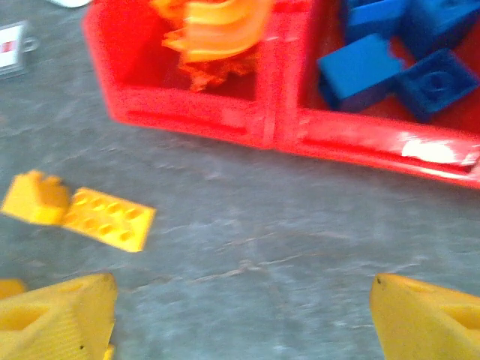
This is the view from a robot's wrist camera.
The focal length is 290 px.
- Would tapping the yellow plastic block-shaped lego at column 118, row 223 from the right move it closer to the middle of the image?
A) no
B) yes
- A) no
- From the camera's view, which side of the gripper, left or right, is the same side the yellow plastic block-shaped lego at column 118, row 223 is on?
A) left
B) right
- A) left
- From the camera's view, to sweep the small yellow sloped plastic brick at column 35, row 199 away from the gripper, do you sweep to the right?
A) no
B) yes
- A) no
